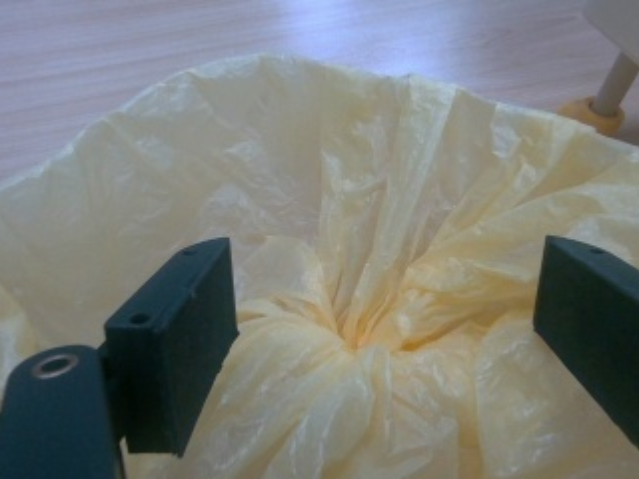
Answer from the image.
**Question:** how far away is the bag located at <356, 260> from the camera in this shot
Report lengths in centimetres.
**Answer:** Approx. 16.5 centimetres

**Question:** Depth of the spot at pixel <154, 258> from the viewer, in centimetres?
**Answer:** Approx. 15.0 centimetres

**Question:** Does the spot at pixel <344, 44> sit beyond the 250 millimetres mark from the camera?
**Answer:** Yes

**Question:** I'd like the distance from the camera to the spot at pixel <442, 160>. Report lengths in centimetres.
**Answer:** Approx. 14.5 centimetres

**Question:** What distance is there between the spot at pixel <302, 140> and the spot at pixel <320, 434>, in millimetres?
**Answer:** Approx. 107 millimetres

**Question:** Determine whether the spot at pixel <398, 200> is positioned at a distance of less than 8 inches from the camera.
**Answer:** Yes

